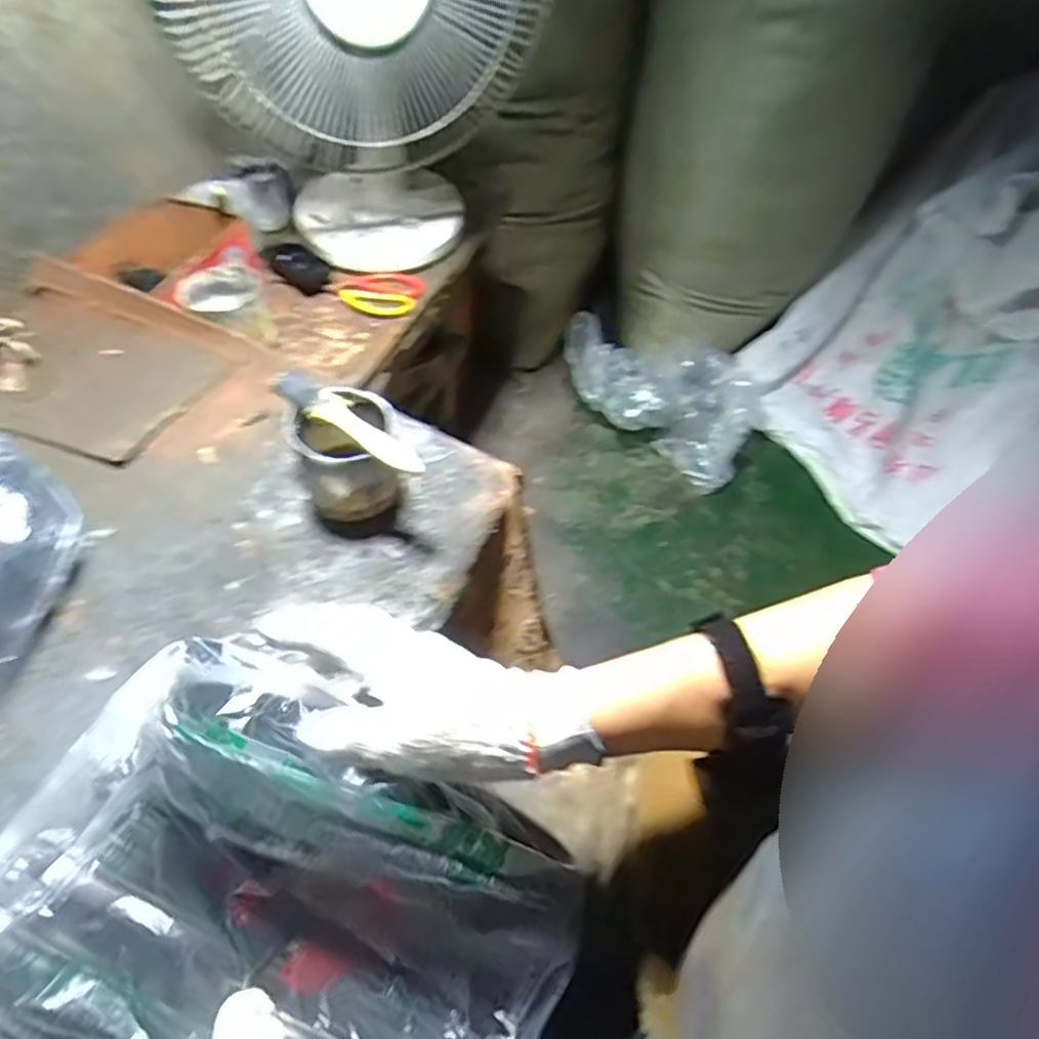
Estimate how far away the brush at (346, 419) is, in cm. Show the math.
Edge pixels: (277, 379), (424, 469)
Real span across the view ≈ 14.6 cm
Span in pixels = sqrt((424 - 277)^2 + (469 - 379)^2) = 172 px
Focal length ≈ 650 px
Depth = focal length * real span / span in pixels = 650 * 14.6 / 172 = 55.2 cm
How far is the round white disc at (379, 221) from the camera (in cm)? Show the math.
Edge pixels: (294, 223), (465, 219)
Real span across the view ≈ 25.9 cm
Span in pixels = sqrt((465 - 294)^2 + (223 - 219)^2) = 171 px
Depth = focal length * real span / span in pixels = 650 * 25.9 / 171 = 98.5 cm
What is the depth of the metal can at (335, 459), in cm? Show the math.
Edge pixels: (345, 386), (344, 526)
Real span across the view ≈ 12.6 cm
Span in pixels = sqrt((345 - 344)^2 + (526 - 386)^2) = 140 px
Depth = focal length * real span / span in pixels = 650 * 12.6 / 140 = 58.5 cm
